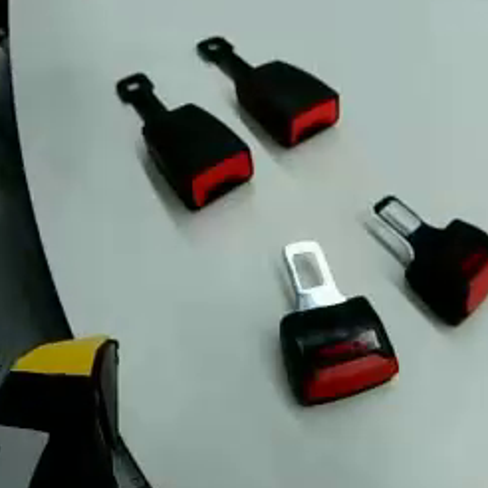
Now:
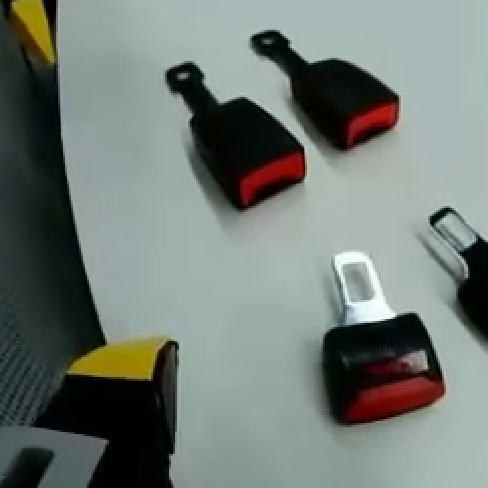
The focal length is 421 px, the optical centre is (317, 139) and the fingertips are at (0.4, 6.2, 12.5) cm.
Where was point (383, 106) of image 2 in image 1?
[325, 103]
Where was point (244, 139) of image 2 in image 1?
[194, 143]
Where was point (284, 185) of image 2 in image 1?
[233, 184]
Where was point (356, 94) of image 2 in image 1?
[298, 93]
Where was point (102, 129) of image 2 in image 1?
[57, 142]
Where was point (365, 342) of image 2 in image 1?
[318, 325]
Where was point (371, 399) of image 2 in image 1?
[328, 379]
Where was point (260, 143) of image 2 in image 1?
[209, 146]
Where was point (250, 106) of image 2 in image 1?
[198, 111]
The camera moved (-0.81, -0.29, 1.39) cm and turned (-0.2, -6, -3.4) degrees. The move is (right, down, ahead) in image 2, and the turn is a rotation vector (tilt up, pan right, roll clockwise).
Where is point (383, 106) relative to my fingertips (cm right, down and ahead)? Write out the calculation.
Same point in image 1: (325, 103)
Lens distortion: too large to triangulate
Depth: about 29.2 cm
Right of the camera: about 4.7 cm
Down from the camera: about -2.4 cm
Offset = (right, down, depth) - fingertips = (4.7, -2.4, 29.2) - (0.4, 6.2, 12.5) = (4.3, -8.6, 16.7) cm
Between the fingers? no
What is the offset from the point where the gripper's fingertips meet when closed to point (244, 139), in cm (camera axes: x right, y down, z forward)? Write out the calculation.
Same point in image 1: (194, 143)
Lens distortion: small
With the camera's turn undone = (194, 143) rotated by (0.2, 6, 3.4) degrees = (241, 136)
Disparity in x = 241 - 244 = -3 px, too small to triangulate
Depth: about 25.7 cm
Right of the camera = (x - centre x) * depth / focal length = (244 - 317) * 25.7 / 421 = -4.5 cm
Down from the camera = (y - centre y) * depth / focal length = (139 - 139) * 25.7 / 421 = 0.0 cm
Offset = (right, down, depth) - fingertips = (-4.5, 0.0, 25.7) - (0.4, 6.2, 12.5) = (-4.9, -6.2, 13.2) cm
Between the fingers? no
